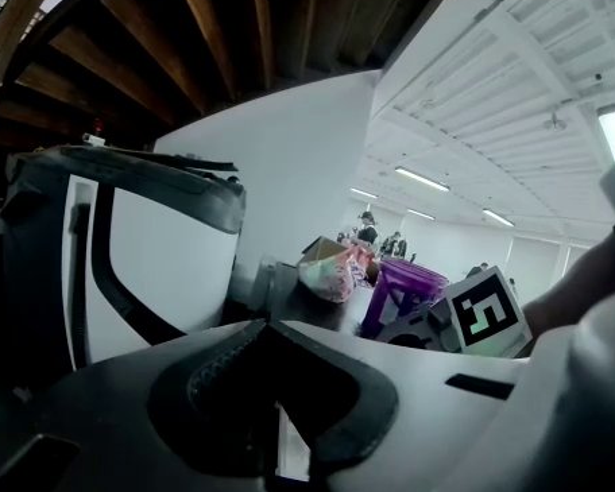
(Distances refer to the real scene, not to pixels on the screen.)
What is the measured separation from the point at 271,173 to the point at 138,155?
3.975 ft

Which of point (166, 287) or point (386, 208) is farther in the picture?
point (386, 208)

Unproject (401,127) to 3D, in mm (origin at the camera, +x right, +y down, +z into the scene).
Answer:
(1233, -1431, 2274)

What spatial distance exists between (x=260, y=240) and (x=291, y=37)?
1.48 metres

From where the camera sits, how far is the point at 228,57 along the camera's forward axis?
0.88 m

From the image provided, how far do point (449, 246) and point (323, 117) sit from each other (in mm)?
5245

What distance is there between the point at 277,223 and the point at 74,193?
1428 millimetres

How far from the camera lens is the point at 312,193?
64.33 inches

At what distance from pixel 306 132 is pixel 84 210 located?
1579 millimetres

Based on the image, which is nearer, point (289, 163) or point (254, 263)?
point (289, 163)

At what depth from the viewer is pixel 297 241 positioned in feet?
5.62

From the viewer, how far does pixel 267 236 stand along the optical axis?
1648 mm

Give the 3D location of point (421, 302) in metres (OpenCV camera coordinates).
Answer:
(0.246, 0.124, 0.428)

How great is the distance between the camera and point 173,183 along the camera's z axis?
33.6 cm

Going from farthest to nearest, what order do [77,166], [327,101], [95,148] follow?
[327,101] > [95,148] > [77,166]

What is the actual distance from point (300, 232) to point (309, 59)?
1.42 meters

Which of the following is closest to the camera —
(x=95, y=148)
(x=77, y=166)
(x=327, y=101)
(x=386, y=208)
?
(x=77, y=166)

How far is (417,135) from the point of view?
7.970 ft

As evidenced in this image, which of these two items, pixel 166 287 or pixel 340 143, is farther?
pixel 340 143

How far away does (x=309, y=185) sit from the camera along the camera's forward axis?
1.61 m

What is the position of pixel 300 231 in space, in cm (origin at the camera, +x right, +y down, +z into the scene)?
(-5.9, -12.1, 169.3)

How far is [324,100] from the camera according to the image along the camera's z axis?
4.766ft

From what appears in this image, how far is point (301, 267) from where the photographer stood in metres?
0.58
